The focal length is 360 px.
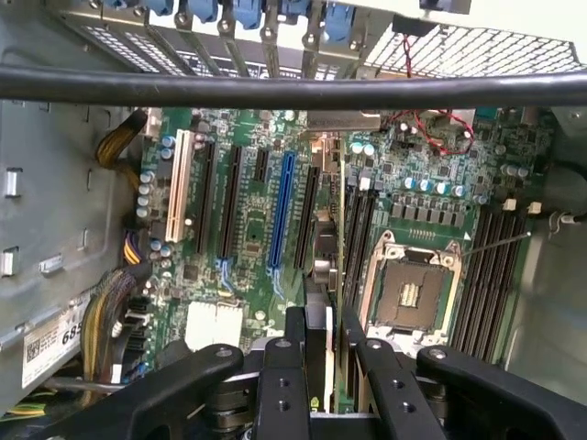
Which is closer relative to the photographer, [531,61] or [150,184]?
[531,61]

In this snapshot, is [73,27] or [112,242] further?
[112,242]

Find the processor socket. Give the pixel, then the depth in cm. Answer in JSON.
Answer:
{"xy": [411, 292], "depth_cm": 29.8}

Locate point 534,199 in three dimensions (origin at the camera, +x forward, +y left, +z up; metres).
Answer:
(0.289, -0.195, 0.020)

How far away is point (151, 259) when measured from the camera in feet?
0.947

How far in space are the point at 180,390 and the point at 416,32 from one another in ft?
0.518

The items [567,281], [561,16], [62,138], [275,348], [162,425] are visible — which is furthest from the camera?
[567,281]

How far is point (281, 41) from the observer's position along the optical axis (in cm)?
17.2

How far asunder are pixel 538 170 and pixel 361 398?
0.276 m

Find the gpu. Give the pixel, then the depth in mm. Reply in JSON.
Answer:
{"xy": [322, 266], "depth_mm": 154}

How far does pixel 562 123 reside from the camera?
23.3 centimetres

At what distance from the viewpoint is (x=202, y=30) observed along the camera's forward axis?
170mm

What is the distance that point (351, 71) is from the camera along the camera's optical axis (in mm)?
193

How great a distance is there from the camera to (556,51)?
0.494 feet

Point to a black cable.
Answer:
(293, 87)

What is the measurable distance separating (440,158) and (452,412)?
225mm

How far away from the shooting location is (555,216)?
0.900 feet

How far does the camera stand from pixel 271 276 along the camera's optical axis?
295 millimetres

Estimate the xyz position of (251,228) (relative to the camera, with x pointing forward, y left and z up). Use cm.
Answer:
(29.1, 3.3, -0.4)

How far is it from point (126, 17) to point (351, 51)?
0.107 m
